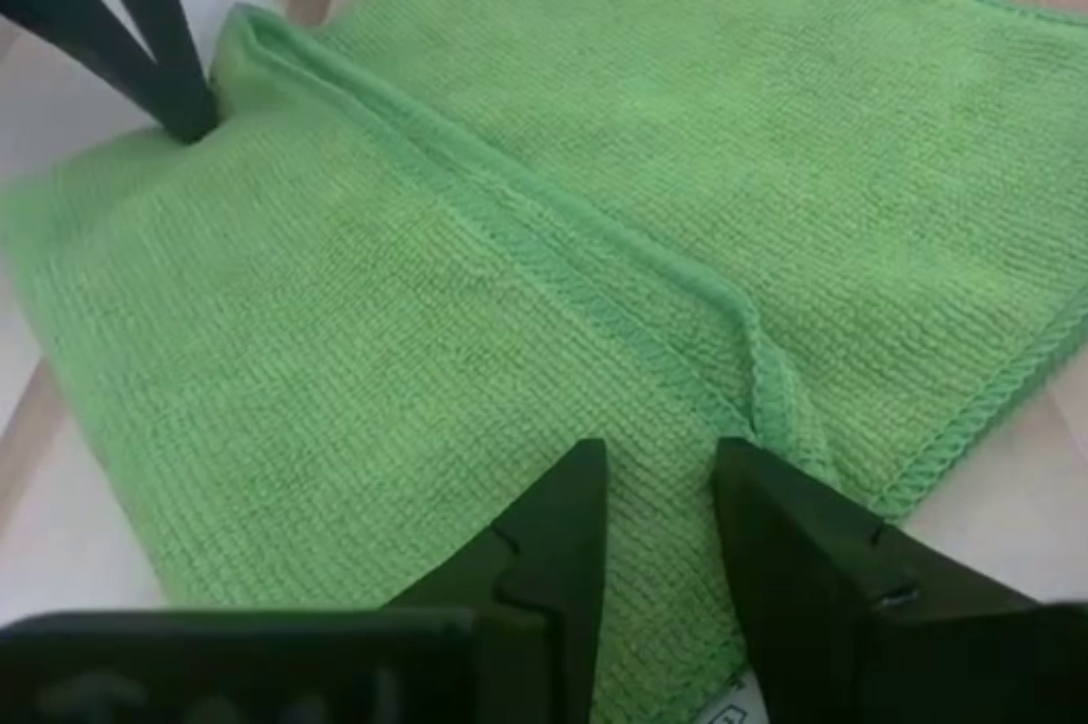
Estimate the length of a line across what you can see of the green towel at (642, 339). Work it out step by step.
True size ≈ 20.8 cm
Edges: (43, 339), (1084, 339)
Size in pixels = 1084 - 43 = 1041 px
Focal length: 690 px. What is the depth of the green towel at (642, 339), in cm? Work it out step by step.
Distance = focal length · true size / size in pixels = 690 · 20.8 / 1041 = 13.8 cm
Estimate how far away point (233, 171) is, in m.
0.17
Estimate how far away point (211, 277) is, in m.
0.15
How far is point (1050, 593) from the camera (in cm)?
9.6
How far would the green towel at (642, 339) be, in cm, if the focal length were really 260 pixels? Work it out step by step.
Distance = focal length · true size / size in pixels = 260 · 20.8 / 1041 = 5.2 cm
